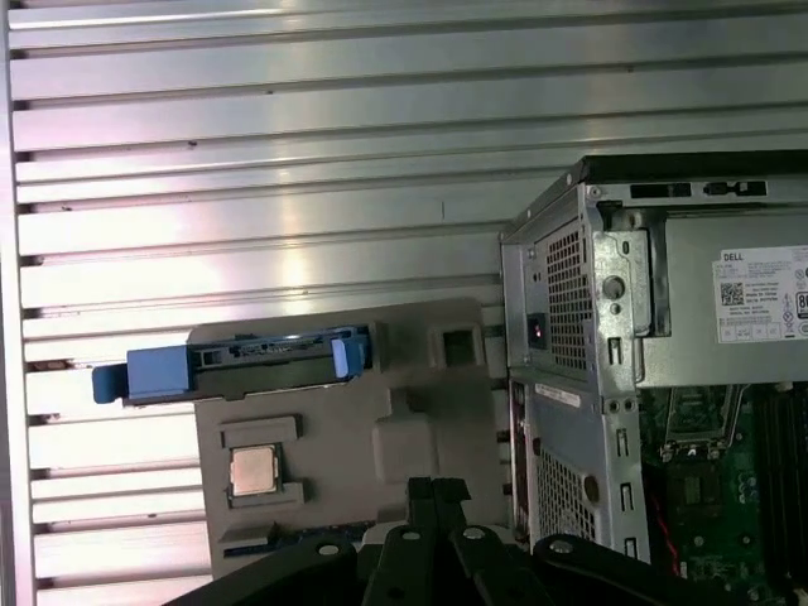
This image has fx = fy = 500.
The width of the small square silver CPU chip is 33 mm.
